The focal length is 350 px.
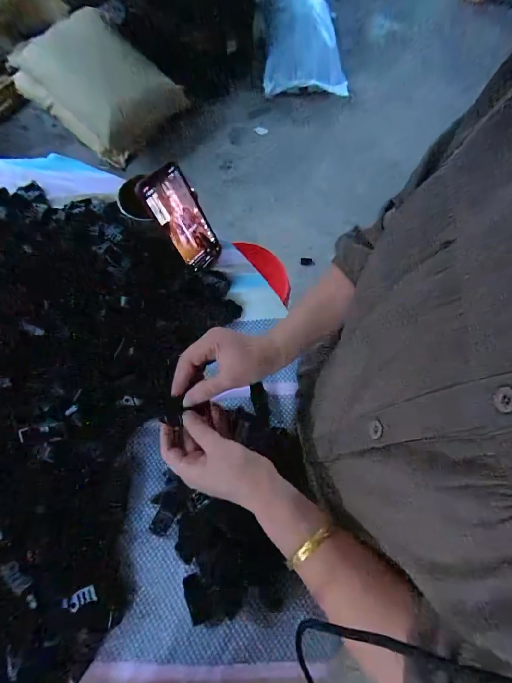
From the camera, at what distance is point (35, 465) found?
0.397 m

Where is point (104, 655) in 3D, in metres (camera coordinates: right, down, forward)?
(-0.168, 0.348, 0.384)

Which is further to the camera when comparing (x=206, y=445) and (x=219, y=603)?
(x=219, y=603)

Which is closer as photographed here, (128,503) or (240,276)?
(128,503)

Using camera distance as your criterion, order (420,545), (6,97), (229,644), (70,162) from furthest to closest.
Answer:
(6,97) > (70,162) > (229,644) > (420,545)

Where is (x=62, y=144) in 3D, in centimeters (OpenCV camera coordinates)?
(-103.8, -105.9, 185.9)

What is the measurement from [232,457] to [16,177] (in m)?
0.671

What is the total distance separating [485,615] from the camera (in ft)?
0.508

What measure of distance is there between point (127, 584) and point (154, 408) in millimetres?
204

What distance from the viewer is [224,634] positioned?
39.7cm

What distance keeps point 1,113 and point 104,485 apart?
258.1 centimetres

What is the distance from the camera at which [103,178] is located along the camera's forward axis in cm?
66.6

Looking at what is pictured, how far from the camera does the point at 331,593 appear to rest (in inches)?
10.48

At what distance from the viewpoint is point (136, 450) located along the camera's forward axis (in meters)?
0.448

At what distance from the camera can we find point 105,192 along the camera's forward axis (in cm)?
64.0

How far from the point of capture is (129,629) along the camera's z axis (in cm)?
39.3

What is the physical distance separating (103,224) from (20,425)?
13.68 inches

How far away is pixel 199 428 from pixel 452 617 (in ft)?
0.780

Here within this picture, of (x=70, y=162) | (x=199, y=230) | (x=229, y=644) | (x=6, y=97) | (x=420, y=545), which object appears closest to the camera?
(x=420, y=545)

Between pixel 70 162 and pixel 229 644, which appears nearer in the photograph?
pixel 229 644

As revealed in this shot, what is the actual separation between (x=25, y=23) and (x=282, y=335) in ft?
8.248

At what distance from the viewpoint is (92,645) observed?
0.383 meters

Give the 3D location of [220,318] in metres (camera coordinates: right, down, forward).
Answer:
(-0.057, -0.037, 0.548)
